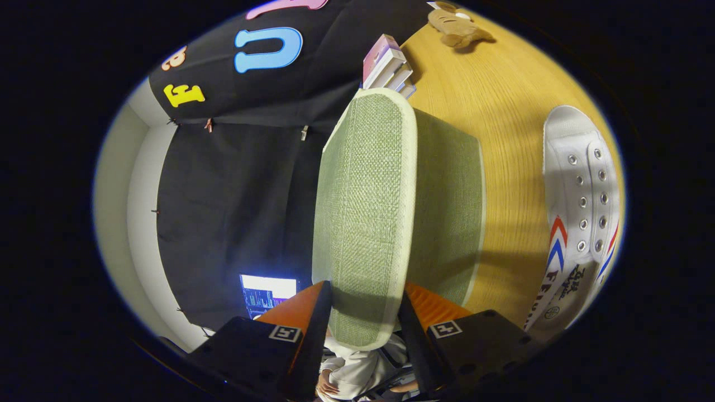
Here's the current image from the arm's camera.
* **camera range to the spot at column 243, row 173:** 36.5 inches
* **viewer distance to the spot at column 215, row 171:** 33.9 inches
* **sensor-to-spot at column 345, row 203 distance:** 4.9 inches
